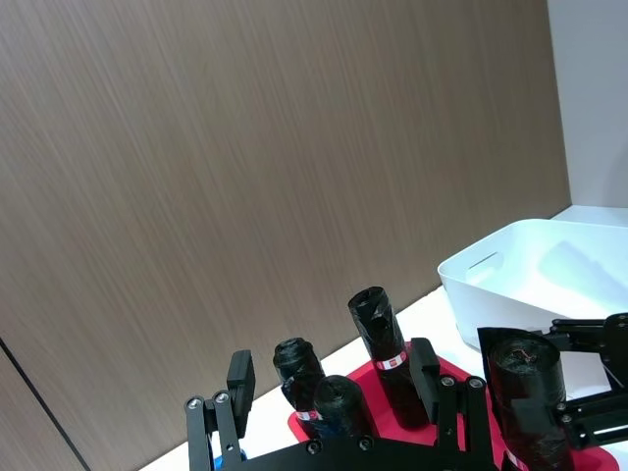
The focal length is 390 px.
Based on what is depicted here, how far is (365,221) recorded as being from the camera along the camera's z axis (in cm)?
61.9

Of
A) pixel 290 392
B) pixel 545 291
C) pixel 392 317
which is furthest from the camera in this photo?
pixel 545 291

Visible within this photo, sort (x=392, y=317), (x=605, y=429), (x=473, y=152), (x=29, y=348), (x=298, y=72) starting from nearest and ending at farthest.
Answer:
(x=605, y=429) < (x=392, y=317) < (x=29, y=348) < (x=298, y=72) < (x=473, y=152)

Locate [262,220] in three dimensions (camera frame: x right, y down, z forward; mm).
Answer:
(-75, -14, 545)

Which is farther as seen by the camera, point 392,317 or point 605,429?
point 392,317

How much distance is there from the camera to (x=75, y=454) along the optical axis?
47.1cm

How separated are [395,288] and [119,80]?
507 mm

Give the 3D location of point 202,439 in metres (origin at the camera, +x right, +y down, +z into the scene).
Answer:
(-0.042, 0.077, 0.141)

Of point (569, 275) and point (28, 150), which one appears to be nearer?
point (28, 150)

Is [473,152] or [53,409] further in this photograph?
[473,152]

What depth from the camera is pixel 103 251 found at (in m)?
0.46

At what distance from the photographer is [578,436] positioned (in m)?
0.21

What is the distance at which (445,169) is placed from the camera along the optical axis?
67.7cm

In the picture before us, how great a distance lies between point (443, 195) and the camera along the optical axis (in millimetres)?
683

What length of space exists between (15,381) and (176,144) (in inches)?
12.94

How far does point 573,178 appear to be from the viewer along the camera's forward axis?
813 millimetres

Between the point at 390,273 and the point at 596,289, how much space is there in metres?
0.29

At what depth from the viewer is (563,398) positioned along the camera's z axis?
25.7 cm

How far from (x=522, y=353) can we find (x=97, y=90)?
496 mm

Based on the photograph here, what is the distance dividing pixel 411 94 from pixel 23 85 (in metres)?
0.52

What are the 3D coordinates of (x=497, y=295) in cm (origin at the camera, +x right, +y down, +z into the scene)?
(20.1, 7.3, 42.5)

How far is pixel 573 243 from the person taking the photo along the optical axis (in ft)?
1.75

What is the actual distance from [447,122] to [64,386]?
68.0 cm
